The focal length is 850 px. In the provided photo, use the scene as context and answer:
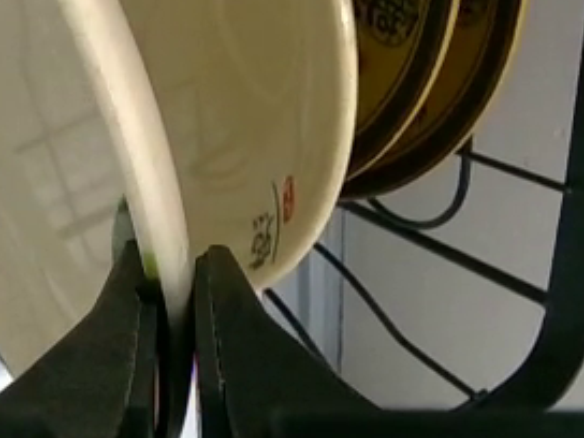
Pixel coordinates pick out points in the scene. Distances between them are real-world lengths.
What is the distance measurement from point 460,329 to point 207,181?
0.26 metres

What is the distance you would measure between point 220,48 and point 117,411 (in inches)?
4.52

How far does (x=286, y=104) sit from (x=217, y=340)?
8.6 cm

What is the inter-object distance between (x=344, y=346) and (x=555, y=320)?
0.23 metres

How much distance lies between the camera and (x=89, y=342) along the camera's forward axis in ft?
0.32

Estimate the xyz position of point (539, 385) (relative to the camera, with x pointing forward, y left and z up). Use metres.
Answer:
(0.250, -0.068, -0.046)

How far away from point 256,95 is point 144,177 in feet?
0.21

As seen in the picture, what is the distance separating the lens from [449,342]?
433 mm

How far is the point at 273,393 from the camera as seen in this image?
8.4 cm

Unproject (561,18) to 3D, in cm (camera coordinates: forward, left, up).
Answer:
(32.0, -9.9, 7.5)

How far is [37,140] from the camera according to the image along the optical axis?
0.16m

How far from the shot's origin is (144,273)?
0.12 m

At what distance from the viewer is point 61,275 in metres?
0.17

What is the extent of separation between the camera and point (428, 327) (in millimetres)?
443

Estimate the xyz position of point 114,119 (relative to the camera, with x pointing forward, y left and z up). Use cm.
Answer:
(11.4, 2.4, 1.4)

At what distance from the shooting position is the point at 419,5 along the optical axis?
184mm

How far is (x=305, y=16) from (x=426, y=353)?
12.34 inches

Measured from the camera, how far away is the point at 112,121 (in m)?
0.11
